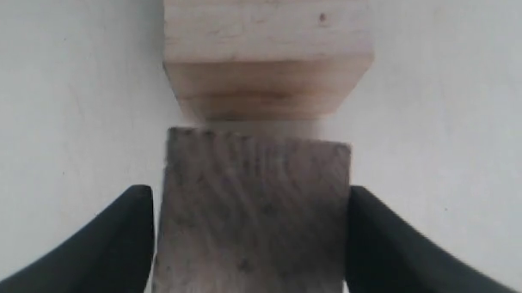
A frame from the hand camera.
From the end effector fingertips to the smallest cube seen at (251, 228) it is 1.7 centimetres.
